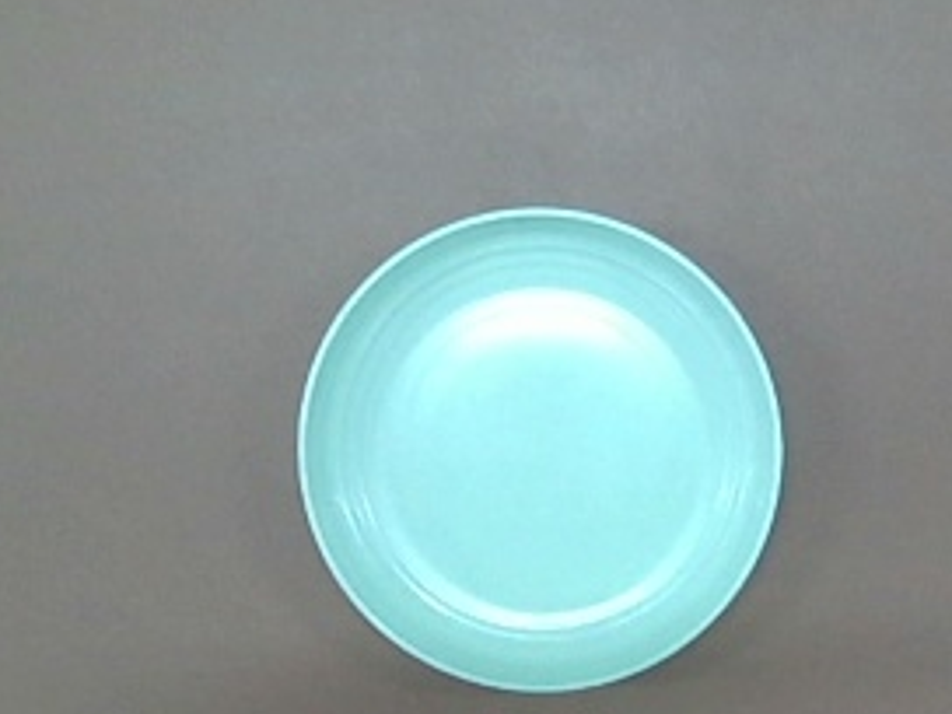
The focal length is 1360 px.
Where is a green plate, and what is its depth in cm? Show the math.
Location: (537, 414)
Edges: (539, 211), (539, 691)
Span in pixels = 691 - 211 = 480 px
Actual span ≈ 19.6 cm
Depth = focal length × actual span / span in pixels = 1360 × 19.6 / 480 = 55.5 cm
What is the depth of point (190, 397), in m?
0.57
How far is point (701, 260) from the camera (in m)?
0.57
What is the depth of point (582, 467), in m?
0.57
